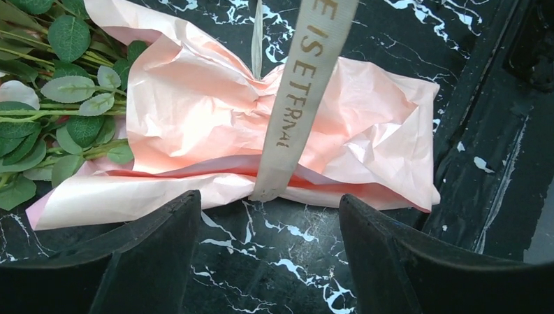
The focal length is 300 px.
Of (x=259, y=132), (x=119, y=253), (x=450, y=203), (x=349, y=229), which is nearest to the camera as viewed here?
(x=119, y=253)

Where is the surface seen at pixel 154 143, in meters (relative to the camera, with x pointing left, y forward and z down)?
(0.095, 0.233, -0.010)

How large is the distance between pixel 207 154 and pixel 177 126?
3.2 cm

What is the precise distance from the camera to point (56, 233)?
0.902ft

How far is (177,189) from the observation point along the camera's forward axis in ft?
0.677

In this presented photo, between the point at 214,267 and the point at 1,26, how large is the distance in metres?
0.276

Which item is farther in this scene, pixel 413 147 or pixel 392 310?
pixel 413 147

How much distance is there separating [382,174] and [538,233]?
0.788 ft

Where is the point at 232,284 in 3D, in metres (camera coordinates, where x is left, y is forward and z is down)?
(0.043, 0.287, 0.123)

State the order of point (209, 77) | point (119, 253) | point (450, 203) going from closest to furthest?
point (119, 253) < point (209, 77) < point (450, 203)

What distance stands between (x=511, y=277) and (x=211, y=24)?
1.169ft

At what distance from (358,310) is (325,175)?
0.573 feet

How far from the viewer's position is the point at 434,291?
0.205 feet

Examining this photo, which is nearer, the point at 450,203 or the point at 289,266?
the point at 289,266

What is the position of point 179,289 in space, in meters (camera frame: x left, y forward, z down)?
(0.038, 0.117, 0.052)

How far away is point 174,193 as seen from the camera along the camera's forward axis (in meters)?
0.207

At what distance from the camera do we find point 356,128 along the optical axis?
0.971 ft

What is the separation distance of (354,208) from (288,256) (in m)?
0.194

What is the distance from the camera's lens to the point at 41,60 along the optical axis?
10.18 inches

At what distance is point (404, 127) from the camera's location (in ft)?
0.843

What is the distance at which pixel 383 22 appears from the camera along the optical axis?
37.1cm

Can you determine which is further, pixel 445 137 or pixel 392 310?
pixel 445 137

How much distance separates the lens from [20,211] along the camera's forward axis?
275 millimetres
